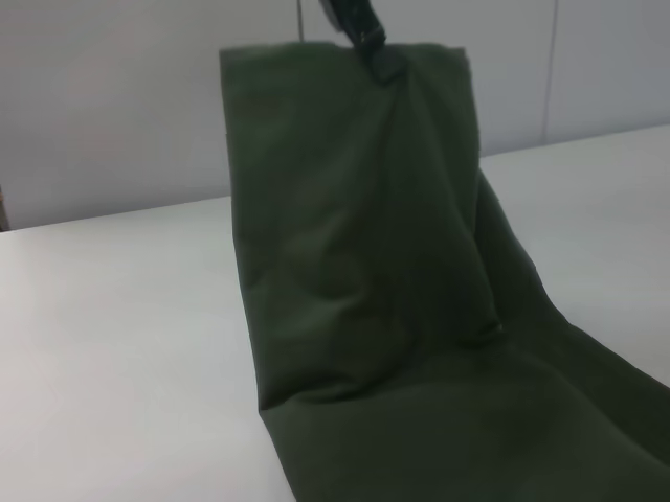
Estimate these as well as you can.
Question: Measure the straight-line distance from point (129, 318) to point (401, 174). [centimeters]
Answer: They're about 27.8cm apart.

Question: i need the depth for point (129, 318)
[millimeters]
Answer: About 562mm from the camera.

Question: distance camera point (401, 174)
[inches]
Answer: Maybe 17.9in.

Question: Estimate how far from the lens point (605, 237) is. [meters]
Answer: Its depth is about 0.669m.

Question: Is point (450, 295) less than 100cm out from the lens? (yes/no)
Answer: yes

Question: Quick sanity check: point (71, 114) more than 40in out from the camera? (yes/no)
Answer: no

